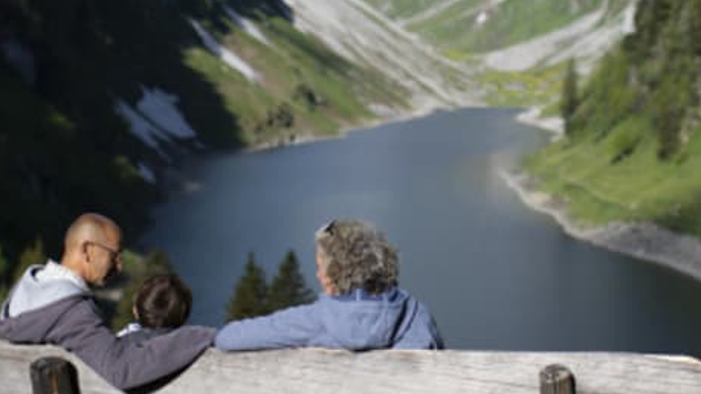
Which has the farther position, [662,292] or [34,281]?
[662,292]

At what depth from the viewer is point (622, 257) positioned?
2984 inches

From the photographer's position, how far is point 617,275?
70073mm

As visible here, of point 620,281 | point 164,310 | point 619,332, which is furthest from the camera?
point 620,281

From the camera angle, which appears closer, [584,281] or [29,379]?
[29,379]

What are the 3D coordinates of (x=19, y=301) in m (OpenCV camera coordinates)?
(-2.62, 0.82, 7.36)

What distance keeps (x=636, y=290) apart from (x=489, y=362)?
6343 cm

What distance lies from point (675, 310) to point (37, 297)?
194 ft

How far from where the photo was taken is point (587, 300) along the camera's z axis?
6424cm

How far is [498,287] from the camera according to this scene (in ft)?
224

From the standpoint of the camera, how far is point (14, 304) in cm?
738

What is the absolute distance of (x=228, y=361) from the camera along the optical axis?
6.53 metres

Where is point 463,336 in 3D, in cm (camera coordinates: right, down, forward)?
(735, 892, 5749)

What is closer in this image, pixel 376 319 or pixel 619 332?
pixel 376 319

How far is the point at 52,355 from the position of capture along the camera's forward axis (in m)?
6.81

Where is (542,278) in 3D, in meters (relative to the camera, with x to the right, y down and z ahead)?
(15.49, 6.50, 70.83)

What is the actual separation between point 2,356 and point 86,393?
0.68 m

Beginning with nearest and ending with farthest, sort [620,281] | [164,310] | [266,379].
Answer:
[266,379] → [164,310] → [620,281]

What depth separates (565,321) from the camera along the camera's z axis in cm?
5963

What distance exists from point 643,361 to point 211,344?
122 inches

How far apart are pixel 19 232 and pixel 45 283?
63.0 metres

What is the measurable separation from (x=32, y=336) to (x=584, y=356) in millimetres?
4124

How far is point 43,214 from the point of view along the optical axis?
73.6 m
